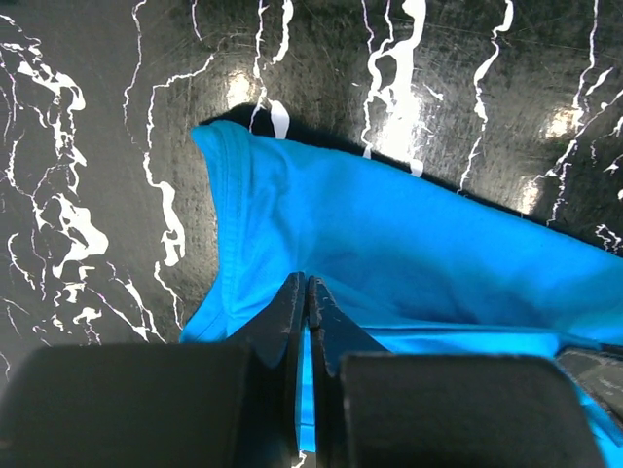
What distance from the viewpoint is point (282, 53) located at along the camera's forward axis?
0.17m

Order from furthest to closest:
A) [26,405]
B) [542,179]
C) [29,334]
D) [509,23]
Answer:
[29,334], [542,179], [509,23], [26,405]

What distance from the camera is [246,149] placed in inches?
6.51

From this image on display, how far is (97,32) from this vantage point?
165mm

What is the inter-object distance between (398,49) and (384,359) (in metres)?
0.15

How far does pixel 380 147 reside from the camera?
0.18 meters

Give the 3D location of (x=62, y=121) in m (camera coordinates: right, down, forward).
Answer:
(-0.123, -0.057, 0.185)

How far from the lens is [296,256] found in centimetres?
18.4

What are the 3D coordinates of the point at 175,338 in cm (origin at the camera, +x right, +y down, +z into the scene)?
(-9.1, 6.7, 25.1)

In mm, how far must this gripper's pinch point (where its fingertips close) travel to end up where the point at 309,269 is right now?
40

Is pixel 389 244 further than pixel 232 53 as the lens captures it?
Yes

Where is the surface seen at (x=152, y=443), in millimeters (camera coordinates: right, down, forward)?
(-14, 18, 32)

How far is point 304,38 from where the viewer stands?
162 millimetres

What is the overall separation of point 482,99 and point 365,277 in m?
0.10

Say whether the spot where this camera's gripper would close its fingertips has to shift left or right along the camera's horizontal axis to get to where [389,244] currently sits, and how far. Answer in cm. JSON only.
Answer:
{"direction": "right", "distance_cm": 4.0}

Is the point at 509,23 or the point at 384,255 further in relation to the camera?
the point at 384,255

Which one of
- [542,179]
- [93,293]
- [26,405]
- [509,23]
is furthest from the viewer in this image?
[93,293]

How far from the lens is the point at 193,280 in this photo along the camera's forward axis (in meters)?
0.23

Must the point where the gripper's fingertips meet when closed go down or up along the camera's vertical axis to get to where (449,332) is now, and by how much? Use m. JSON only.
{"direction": "down", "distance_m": 0.033}

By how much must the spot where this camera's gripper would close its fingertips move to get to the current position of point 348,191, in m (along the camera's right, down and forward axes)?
(0.019, -0.041, 0.027)

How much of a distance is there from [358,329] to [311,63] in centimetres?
12.4

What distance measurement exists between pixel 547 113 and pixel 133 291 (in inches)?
9.59

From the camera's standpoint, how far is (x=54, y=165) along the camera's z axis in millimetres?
197

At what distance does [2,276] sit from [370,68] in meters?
0.25

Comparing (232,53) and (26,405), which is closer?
(26,405)

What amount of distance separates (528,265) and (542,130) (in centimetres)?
6.9

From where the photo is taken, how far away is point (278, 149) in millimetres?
163
